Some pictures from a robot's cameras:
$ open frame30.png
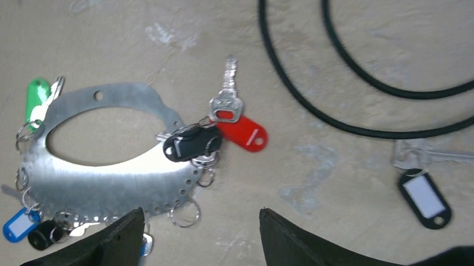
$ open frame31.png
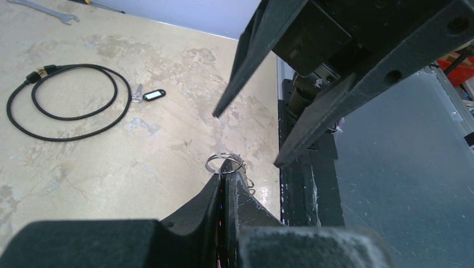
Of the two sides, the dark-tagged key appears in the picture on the left.
